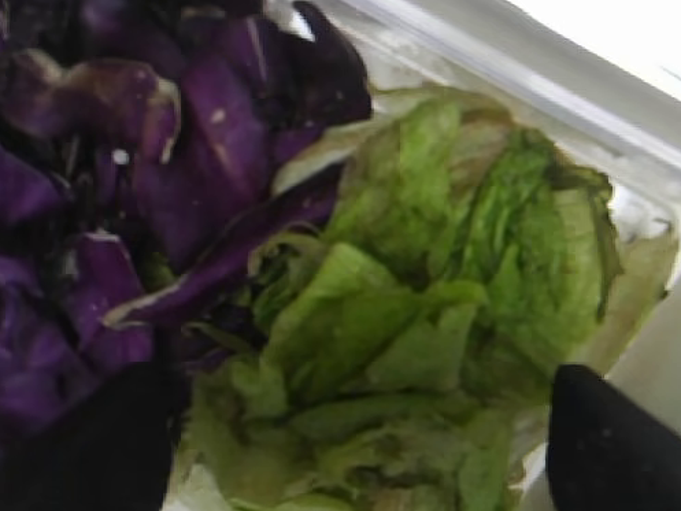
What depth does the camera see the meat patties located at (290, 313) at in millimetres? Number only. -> no meat patties visible
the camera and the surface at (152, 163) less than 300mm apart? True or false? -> true
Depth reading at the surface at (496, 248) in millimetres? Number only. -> 132
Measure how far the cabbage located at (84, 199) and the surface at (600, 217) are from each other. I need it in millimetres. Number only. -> 108
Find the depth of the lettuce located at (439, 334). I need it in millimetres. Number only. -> 116
